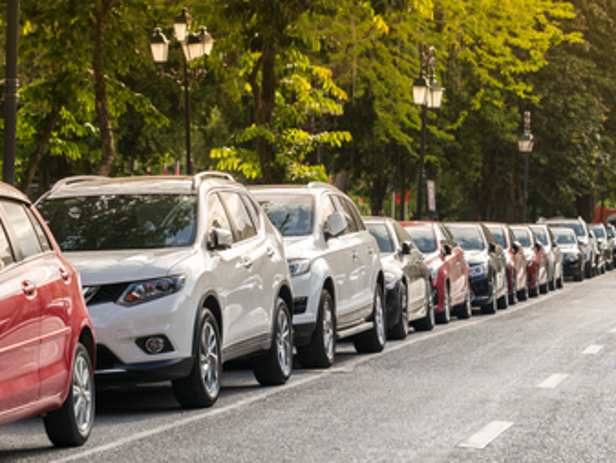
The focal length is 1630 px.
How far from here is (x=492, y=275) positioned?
28.3 metres

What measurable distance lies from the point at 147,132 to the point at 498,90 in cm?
1207

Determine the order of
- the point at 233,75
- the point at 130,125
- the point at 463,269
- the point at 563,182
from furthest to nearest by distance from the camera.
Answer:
the point at 563,182, the point at 130,125, the point at 233,75, the point at 463,269

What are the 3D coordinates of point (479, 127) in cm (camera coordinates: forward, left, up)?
(5065, -533, 323)

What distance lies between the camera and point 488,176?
53.1 meters

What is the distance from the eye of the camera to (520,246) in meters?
33.9

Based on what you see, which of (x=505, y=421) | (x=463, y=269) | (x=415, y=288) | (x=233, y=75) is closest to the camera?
(x=505, y=421)

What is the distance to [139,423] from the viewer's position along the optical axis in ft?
39.0

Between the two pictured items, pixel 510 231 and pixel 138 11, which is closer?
pixel 138 11

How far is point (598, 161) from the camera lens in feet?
178

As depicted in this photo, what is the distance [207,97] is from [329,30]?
5.23 metres

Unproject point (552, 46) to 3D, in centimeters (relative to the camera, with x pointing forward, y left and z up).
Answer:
(5082, -763, 575)

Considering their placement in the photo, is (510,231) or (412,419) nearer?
(412,419)

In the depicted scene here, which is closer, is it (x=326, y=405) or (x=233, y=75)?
(x=326, y=405)

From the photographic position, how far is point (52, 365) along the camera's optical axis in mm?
10038

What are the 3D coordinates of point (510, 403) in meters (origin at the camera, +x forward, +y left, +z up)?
(12.91, -1.62, -1.37)

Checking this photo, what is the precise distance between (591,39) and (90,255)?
43.0 m

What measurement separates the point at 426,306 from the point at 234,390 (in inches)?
337

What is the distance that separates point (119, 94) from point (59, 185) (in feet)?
36.4

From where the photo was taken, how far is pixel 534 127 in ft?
170

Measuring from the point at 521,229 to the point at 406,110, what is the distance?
6.34 m

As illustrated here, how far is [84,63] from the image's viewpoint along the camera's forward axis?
24126 millimetres

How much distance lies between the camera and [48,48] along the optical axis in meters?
23.9
